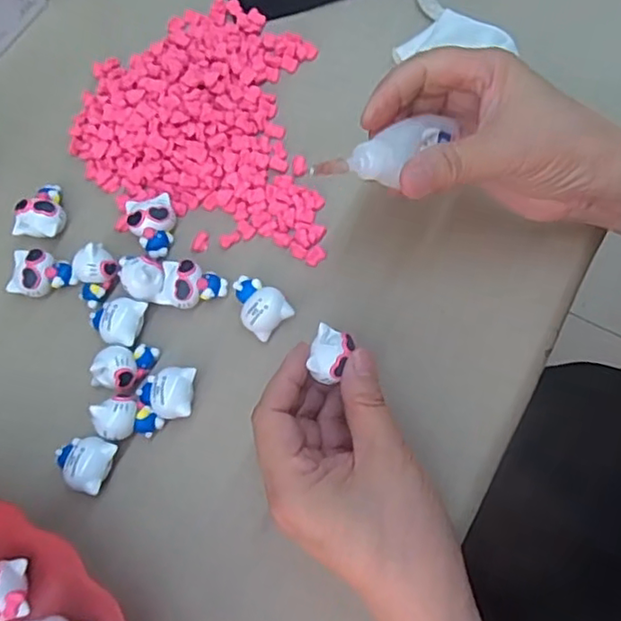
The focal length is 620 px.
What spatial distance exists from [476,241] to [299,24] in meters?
0.19

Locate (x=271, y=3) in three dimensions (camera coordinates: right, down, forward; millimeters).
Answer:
(-24, -205, 405)

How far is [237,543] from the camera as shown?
1.036ft

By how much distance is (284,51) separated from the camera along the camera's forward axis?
1.274 ft

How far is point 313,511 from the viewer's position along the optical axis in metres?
0.25

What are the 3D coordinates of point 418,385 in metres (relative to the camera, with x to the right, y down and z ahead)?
(0.059, 0.040, 0.328)

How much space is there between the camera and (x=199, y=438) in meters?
0.32

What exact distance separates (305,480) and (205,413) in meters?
0.09

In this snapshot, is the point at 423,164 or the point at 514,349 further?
the point at 514,349

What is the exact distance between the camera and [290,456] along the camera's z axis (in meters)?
0.26

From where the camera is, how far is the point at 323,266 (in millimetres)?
348

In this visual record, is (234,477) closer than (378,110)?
No

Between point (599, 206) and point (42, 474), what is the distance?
0.31 m

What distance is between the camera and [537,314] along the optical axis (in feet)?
1.09

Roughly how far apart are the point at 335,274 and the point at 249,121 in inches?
4.39

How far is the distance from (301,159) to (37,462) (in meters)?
0.22

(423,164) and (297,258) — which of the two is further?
(297,258)

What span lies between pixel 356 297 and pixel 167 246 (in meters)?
0.11

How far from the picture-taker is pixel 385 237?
0.35m

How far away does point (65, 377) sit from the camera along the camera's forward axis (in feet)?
1.15

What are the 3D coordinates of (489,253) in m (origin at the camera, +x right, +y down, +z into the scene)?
(0.103, -0.033, 0.343)
